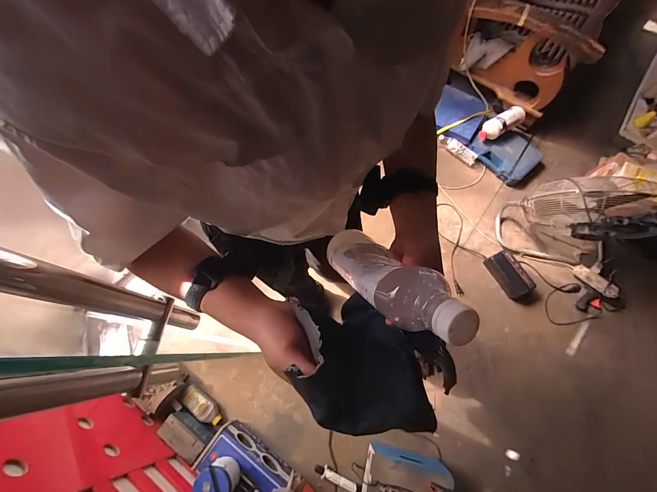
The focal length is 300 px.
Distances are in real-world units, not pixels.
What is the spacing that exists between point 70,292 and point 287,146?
13.99 inches

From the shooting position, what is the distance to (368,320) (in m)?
0.326

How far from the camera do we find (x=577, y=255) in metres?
1.575

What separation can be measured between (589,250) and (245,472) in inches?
74.68

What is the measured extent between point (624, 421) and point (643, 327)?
0.498m

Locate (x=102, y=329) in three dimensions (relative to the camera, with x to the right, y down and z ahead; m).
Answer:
(-1.176, 0.434, 1.576)

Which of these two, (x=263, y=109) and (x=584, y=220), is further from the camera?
(x=584, y=220)

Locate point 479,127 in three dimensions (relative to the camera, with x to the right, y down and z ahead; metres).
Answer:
(0.869, -0.687, 1.759)

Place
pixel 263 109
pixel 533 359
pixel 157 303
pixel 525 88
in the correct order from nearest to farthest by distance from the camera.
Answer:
pixel 263 109
pixel 157 303
pixel 533 359
pixel 525 88

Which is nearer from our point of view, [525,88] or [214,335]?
[214,335]

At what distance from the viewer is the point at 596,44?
135.9 centimetres

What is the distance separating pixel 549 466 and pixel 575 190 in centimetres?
111.3

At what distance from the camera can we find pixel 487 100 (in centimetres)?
179.8

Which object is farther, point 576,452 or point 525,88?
point 525,88

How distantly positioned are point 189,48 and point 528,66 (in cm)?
198.7

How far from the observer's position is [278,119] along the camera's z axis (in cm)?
22.7

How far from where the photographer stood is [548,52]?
168.2cm

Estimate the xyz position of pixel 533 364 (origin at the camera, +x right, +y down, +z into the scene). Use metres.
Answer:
(0.966, 0.561, 1.440)

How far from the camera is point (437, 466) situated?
1129 mm

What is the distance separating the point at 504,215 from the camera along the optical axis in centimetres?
163.3

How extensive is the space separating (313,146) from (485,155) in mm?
1780

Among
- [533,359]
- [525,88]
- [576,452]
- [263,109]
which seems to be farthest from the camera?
[525,88]

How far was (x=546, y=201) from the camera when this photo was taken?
51.99 inches
